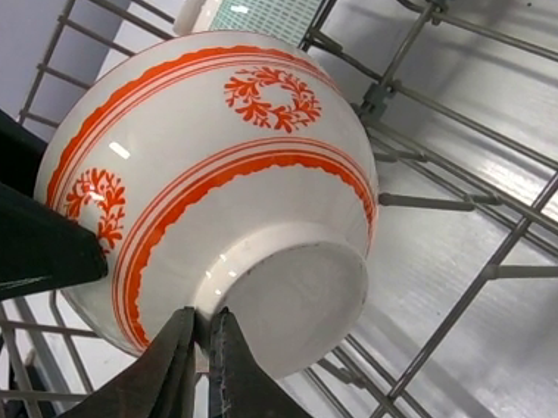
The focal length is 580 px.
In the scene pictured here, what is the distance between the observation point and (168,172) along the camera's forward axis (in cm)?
14.1

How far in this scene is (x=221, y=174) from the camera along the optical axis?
142 millimetres

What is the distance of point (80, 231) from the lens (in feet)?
0.472

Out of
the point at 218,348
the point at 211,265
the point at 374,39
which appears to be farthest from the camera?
the point at 374,39

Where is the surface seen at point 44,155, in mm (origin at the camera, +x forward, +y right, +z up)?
(162, -67, 16)

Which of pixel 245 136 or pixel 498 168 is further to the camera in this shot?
pixel 498 168

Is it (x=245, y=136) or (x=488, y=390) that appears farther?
(x=488, y=390)

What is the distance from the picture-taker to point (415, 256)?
317 mm

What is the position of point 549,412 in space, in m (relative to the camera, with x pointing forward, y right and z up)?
(0.253, 0.116, -0.088)

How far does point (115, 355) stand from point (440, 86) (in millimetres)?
334

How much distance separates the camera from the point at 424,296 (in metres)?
0.306

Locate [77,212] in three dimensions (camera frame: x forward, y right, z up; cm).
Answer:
(14.8, -5.3, -0.1)

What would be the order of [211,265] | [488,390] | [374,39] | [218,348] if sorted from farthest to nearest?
1. [374,39]
2. [488,390]
3. [211,265]
4. [218,348]

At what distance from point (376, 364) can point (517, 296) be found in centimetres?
7.8

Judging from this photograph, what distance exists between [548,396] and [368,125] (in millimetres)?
168

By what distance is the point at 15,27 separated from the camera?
2.008ft

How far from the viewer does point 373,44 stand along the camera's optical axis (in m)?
0.381

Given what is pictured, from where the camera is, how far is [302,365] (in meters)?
0.175

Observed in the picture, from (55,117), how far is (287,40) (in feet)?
1.561

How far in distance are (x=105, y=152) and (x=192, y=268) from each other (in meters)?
0.037

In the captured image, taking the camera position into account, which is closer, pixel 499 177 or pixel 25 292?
pixel 25 292

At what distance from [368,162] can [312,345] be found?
0.056m

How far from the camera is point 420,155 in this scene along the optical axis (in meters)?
0.323
